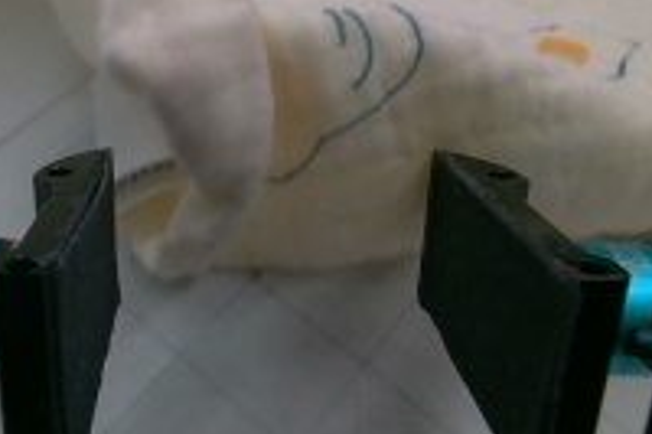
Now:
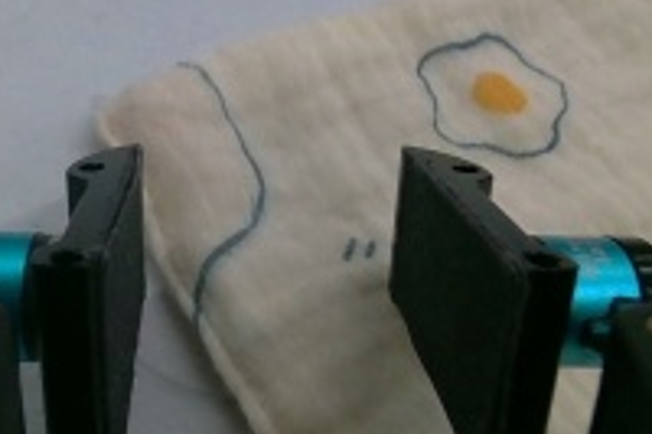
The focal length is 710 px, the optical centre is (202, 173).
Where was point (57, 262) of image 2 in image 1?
on the gripper
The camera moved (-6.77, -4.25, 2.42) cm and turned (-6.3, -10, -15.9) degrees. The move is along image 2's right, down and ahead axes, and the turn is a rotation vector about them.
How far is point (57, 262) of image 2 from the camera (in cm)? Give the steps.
Match in image 1: it moves with the camera, so can't triangulate
Estimated depth ≈ 6.8 cm
